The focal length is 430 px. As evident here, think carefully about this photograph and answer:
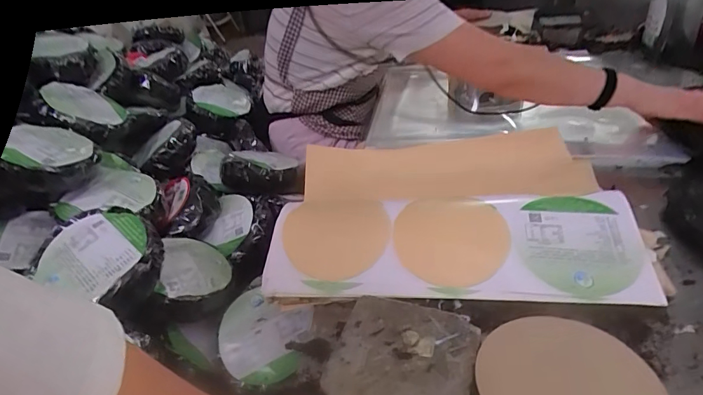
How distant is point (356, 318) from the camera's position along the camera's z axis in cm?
51.4

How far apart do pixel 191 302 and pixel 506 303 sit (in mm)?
439

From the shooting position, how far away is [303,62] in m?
0.89

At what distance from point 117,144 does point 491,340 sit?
946 mm

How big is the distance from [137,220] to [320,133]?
48.7 cm

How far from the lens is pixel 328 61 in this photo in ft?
2.85

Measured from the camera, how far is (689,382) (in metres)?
0.44

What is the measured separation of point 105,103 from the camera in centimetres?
87.4

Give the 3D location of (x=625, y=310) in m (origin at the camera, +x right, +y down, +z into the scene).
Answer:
(0.320, 0.132, 0.501)

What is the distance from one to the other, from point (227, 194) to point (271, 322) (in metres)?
0.34

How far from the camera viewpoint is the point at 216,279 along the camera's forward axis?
67.2 cm

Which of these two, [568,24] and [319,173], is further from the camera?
[568,24]

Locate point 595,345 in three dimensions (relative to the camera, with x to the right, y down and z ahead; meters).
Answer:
(0.221, 0.135, 0.389)

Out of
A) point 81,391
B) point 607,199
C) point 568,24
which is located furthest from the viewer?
point 568,24

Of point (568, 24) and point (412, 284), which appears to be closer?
point (412, 284)

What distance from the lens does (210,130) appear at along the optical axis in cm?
110.9

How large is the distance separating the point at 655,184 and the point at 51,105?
3.561ft

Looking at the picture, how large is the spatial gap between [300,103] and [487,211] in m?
0.53

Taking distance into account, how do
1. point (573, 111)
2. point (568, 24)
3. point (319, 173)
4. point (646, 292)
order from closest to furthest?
1. point (646, 292)
2. point (573, 111)
3. point (319, 173)
4. point (568, 24)

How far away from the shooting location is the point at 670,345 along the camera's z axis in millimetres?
474

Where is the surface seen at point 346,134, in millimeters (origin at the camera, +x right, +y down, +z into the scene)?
(-12, -145, 985)

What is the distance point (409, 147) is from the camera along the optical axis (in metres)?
0.86

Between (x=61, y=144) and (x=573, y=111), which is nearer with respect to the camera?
(x=61, y=144)
